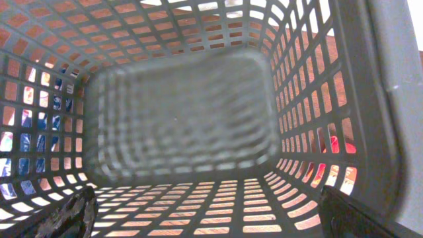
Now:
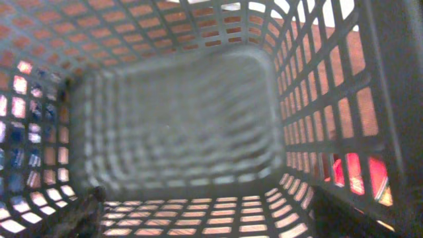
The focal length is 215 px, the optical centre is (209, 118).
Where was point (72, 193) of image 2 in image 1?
[85, 178]
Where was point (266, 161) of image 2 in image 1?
[264, 149]
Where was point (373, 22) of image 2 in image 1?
[342, 25]
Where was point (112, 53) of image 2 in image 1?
[126, 52]
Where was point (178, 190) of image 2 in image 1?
[185, 176]
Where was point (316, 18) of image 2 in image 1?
[304, 24]
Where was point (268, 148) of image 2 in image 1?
[265, 137]
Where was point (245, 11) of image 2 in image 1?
[246, 18]
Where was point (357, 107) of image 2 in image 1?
[334, 87]
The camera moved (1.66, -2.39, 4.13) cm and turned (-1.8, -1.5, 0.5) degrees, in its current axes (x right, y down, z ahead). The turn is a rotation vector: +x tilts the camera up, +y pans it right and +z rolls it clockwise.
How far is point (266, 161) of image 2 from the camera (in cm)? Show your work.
Match in image 1: (264, 149)
Lens distortion: small
With the camera's turn undone = (264, 149) rotated by (1.8, 1.5, -0.5) degrees = (270, 142)
Disparity in y = 142 - 161 = -19 px
Pixels from centre = 142 - 118 = 24 px
Depth = (focal length · move down - pixels from centre · move ahead) / disparity = (215 · (-2.39) - 24 · 4.13) / (-19) = (-513.85 - 99.12) / (-19) = -612.97 / (-19) = 32.3 cm
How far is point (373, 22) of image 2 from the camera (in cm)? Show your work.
Match in image 1: (342, 25)
Lens distortion: small
With the camera's turn undone = (342, 25) rotated by (1.8, 1.5, -0.5) degrees = (351, 14)
Disparity in x = 351 - 373 = -22 px
Pixels from centre = 351 - 209 = 142 px
Depth = (focal length · move right - pixels from centre · move ahead) / disparity = (215 · 1.66 - 142 · 4.13) / (-22) = (356.9 - 586.46) / (-22) = -229.56 / (-22) = 10.4 cm
